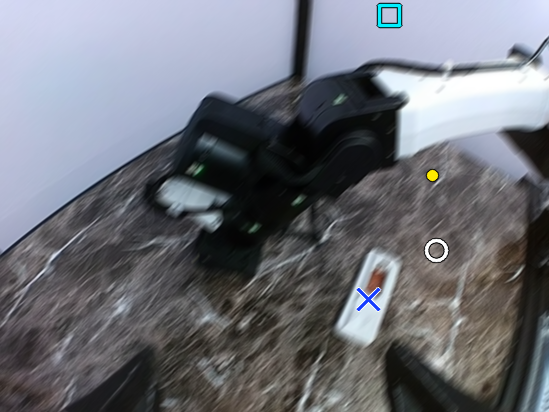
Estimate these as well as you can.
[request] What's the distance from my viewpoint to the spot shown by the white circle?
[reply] approximately 40.2 cm
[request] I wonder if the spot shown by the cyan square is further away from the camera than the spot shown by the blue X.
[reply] yes
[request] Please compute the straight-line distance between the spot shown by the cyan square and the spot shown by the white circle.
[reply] approximately 58.3 cm
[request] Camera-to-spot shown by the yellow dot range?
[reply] approximately 52.4 cm
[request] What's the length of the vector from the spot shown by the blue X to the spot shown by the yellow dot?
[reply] approximately 33.5 cm
